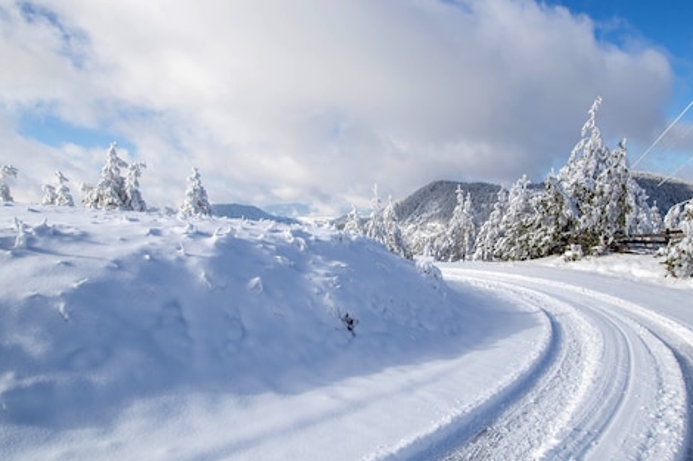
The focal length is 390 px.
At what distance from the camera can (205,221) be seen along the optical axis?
10001 mm

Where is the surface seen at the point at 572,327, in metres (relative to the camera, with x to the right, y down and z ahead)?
(5.13, 2.21, 8.53)

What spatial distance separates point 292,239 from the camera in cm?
914

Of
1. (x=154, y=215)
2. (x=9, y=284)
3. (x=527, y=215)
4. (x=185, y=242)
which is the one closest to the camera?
(x=9, y=284)

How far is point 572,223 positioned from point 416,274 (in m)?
17.5

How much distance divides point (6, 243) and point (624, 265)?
72.6 feet

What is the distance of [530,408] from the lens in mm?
4757

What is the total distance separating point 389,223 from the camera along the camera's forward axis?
1620 inches

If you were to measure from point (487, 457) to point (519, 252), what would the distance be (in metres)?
26.5

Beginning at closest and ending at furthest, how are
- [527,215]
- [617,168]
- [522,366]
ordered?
[522,366], [617,168], [527,215]

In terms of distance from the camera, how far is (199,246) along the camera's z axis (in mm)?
7446

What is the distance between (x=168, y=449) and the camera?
3922 millimetres

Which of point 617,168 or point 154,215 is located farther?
point 617,168

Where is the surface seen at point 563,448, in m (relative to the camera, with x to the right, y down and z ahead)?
(2.22, 2.22, 3.82)

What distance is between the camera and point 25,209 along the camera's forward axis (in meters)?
9.13

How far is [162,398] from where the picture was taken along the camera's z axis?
4658mm

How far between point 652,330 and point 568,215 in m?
16.2

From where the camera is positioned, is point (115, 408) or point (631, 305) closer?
point (115, 408)

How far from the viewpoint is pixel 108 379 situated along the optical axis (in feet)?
15.2

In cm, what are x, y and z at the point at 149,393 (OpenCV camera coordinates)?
(-226, 190, 466)

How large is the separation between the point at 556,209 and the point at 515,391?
71.3 feet

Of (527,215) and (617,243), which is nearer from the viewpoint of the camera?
(617,243)

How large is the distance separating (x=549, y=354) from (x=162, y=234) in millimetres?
7451
